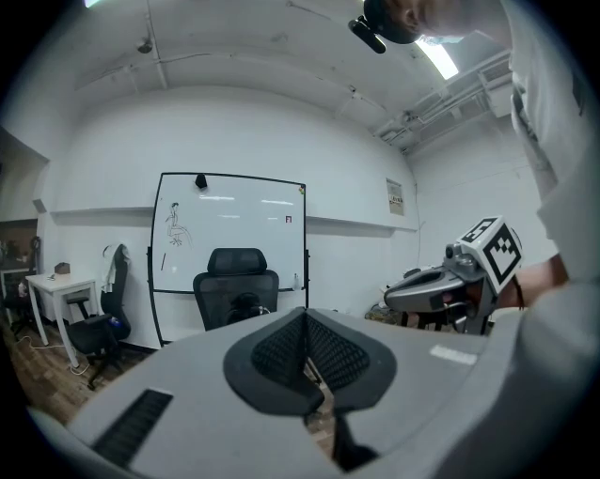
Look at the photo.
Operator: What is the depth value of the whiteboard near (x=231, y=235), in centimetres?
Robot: It's 96.9 cm away.
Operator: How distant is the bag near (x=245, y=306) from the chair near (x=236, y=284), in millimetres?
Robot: Best guess: 269 mm.
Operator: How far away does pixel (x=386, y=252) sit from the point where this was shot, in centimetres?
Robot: Somewhere near 190.5 cm.
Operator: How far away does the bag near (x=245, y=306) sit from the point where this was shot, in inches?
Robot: Depth: 23.6 in.
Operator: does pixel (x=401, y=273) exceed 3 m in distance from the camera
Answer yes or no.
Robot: No
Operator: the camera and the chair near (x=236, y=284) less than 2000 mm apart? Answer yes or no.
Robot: Yes
